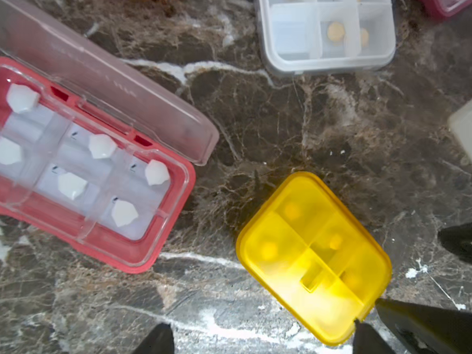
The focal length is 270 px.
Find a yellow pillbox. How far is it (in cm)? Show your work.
Position in the image: (314, 257)
Edges: (262, 204), (370, 310)
Apparent size = √((370 − 262)² + (310 − 204)²) = 151 px
True size ≈ 9.9 cm
Distance from the camera = focal length × true size / apparent size = 270 × 9.9 / 151 = 17.7 cm
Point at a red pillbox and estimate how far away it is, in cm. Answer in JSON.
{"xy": [57, 179], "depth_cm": 15.1}
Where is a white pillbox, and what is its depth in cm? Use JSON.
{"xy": [324, 12], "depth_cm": 17.6}
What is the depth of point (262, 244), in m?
0.165
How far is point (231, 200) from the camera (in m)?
0.179
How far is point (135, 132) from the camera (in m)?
0.149
